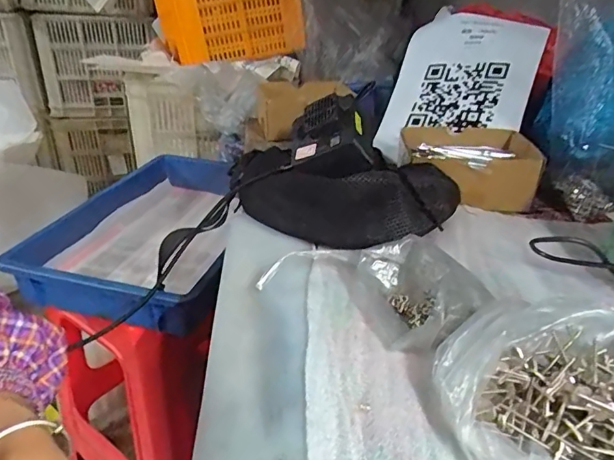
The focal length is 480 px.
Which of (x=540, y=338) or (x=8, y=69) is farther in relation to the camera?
(x=8, y=69)

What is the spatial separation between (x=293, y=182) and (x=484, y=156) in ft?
0.861

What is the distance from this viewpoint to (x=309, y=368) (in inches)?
14.15

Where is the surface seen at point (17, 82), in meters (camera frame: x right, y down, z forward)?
(-0.992, -0.504, 1.666)

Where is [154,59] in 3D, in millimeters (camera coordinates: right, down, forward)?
(-415, -465, 1322)

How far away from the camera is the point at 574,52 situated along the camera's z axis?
595 millimetres

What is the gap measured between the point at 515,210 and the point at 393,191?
19.6cm

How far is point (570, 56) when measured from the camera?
59.9 centimetres

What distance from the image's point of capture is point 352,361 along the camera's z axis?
1.221ft

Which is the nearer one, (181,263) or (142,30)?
(181,263)

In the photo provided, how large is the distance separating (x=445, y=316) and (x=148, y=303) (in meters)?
0.374

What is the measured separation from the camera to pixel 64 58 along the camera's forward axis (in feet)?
5.443

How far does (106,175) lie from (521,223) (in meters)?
1.654

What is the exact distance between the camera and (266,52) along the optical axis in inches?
49.57

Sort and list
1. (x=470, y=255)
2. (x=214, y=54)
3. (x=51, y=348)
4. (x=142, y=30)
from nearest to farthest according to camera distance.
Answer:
1. (x=51, y=348)
2. (x=470, y=255)
3. (x=214, y=54)
4. (x=142, y=30)

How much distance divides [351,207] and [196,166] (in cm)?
54.2

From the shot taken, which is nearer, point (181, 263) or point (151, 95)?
point (181, 263)

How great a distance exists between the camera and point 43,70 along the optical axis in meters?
1.693

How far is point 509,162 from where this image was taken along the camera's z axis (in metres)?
0.585

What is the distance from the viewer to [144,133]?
1.262m

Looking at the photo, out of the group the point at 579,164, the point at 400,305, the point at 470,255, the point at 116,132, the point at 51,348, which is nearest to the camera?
the point at 51,348

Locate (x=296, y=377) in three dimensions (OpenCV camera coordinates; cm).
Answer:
(-0.8, 10.8, 35.2)

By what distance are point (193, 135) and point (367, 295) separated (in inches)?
37.75
